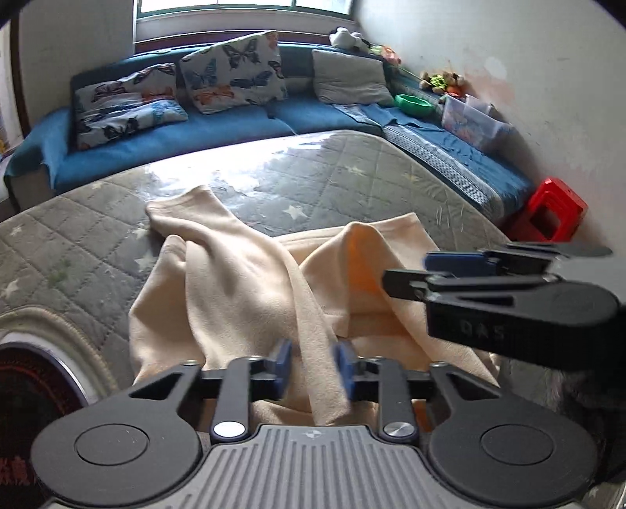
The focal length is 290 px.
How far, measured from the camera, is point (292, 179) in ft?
1.181

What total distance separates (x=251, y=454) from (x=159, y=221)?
0.832 ft

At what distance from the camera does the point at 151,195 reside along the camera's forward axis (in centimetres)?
30.8

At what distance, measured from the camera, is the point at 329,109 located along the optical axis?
157.8cm

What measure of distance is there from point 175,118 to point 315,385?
5.237 feet

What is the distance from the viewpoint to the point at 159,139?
109.9 cm

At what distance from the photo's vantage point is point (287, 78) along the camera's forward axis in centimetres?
165.1

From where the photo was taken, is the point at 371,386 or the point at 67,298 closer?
the point at 371,386

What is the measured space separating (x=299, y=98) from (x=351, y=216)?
1764 millimetres

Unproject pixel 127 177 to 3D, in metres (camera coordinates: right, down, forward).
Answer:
(-0.263, -0.139, 0.329)

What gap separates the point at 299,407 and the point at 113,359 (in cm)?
15.0

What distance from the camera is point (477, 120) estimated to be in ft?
4.670

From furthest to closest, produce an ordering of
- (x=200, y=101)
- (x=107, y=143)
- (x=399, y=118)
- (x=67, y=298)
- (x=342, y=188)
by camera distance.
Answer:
(x=399, y=118)
(x=200, y=101)
(x=107, y=143)
(x=342, y=188)
(x=67, y=298)

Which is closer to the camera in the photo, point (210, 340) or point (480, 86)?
point (210, 340)

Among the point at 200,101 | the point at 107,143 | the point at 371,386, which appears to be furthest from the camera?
the point at 200,101

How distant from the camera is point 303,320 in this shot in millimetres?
164

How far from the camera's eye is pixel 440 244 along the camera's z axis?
318mm

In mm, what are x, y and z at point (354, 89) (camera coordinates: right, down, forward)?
(275, -1316, 1733)

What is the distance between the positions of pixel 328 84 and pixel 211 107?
2.771 feet

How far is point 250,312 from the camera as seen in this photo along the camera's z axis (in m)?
0.172

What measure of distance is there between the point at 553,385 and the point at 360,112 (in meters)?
1.803

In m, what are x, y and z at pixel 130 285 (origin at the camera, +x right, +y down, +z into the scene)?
(-0.165, 0.008, 0.223)

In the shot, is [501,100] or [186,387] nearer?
[186,387]
